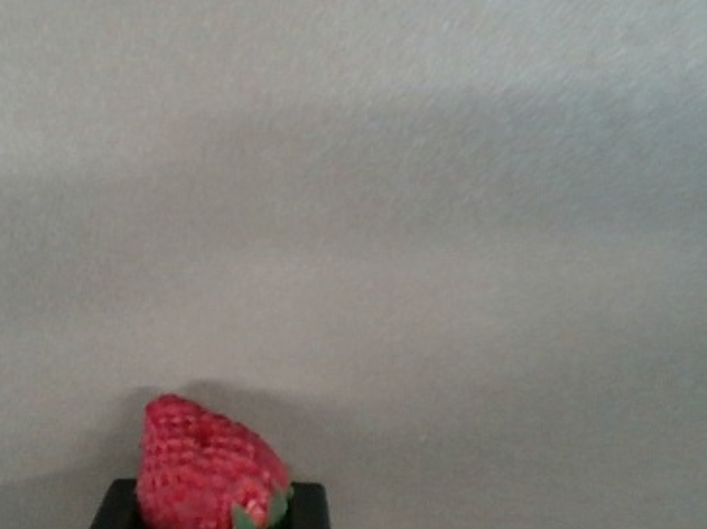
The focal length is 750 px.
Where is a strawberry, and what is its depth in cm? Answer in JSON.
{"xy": [209, 485], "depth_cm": 14.1}
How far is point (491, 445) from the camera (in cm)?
16.9
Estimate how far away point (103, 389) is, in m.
0.16
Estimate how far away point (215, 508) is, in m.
0.14
